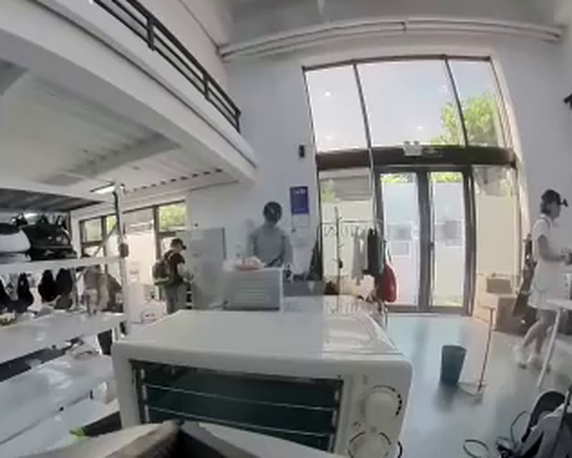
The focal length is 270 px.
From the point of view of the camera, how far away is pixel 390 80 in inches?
197.61

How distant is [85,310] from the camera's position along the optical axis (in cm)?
163.5

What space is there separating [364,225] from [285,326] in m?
4.582

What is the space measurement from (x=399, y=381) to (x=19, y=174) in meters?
4.747

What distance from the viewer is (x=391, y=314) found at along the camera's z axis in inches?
188.05

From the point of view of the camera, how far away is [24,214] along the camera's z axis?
1392mm

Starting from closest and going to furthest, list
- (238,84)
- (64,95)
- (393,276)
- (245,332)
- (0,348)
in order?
(245,332) < (0,348) < (64,95) < (393,276) < (238,84)

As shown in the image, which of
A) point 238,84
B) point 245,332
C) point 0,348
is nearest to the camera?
point 245,332

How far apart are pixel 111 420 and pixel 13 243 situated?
44.63 inches

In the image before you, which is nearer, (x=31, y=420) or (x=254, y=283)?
(x=31, y=420)

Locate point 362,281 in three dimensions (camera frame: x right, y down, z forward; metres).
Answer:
(1.280, 0.819, 4.639)

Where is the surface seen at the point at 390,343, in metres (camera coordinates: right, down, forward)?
(0.155, 0.152, 0.381)

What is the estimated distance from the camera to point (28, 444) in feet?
2.761

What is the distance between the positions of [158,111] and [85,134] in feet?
4.116

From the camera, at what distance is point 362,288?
4.631 meters

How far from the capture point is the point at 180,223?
5.446 metres

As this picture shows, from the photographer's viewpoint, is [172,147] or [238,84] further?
[238,84]

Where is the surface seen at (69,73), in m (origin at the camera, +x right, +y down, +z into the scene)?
(-1.255, -1.102, 1.328)

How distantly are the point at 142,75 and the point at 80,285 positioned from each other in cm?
186.9

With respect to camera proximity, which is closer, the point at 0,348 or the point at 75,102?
the point at 0,348

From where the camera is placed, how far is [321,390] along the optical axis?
0.338 metres

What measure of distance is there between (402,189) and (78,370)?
5.193 metres

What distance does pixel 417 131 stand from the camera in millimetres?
4891
